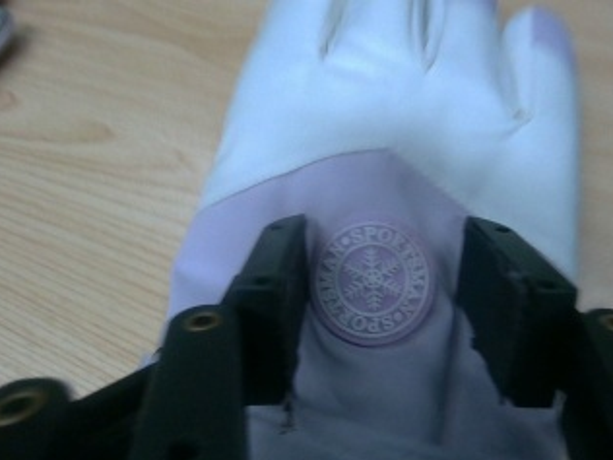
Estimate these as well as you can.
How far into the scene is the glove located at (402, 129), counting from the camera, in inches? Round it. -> around 4 inches
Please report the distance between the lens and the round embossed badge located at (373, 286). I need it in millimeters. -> around 91 millimeters
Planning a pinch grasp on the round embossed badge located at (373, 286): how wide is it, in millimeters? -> around 26 millimeters
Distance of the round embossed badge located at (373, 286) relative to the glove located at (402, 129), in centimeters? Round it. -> around 4 centimeters
